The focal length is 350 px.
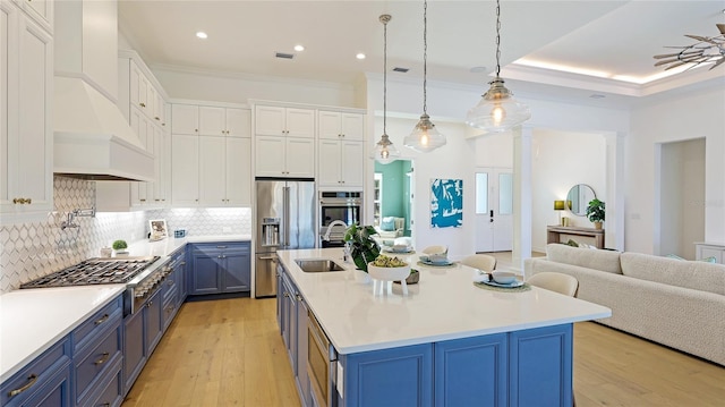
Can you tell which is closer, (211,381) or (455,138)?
(211,381)

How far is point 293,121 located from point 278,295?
8.30 feet

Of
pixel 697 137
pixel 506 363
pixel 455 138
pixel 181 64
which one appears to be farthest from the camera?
pixel 455 138

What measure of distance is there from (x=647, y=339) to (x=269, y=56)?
5279 millimetres

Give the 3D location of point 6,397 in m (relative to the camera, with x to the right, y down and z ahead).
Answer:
(-1.22, 0.67, 1.21)

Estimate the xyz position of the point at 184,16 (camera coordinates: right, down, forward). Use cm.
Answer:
(-181, -190, 359)

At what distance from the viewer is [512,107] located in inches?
93.8

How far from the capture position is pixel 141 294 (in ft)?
8.25

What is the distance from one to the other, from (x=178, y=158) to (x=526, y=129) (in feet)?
18.2

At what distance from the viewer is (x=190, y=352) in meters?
3.29

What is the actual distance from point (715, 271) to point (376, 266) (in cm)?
310

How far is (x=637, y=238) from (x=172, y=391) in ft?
25.9

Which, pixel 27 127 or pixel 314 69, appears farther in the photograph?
pixel 314 69

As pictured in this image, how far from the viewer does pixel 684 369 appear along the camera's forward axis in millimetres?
2895

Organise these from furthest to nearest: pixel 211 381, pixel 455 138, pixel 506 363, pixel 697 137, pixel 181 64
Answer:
1. pixel 455 138
2. pixel 697 137
3. pixel 181 64
4. pixel 211 381
5. pixel 506 363

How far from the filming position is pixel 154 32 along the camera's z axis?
393cm

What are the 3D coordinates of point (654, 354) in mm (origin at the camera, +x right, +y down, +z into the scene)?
(2616, 1351, 3170)

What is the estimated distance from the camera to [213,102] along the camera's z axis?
4941mm

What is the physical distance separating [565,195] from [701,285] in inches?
236

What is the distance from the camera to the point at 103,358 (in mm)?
2039

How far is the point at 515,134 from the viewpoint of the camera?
6344 millimetres

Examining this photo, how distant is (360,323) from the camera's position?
155 centimetres

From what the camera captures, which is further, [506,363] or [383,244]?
[383,244]
